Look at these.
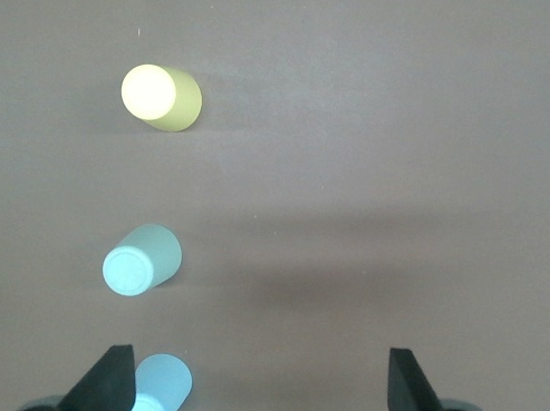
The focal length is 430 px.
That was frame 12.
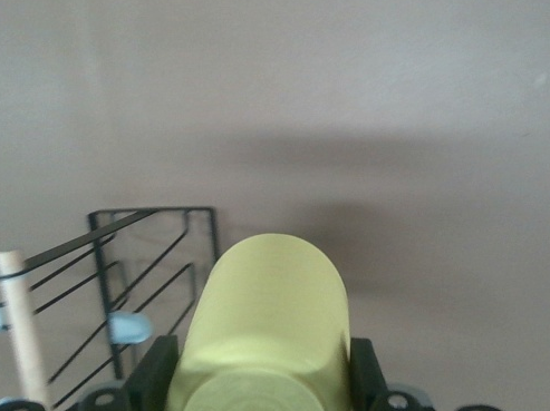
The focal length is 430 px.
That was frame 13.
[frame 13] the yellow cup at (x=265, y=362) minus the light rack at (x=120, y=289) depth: -33.1 centimetres
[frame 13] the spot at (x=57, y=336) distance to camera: 48.9 centimetres
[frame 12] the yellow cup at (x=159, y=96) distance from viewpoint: 44.8 centimetres
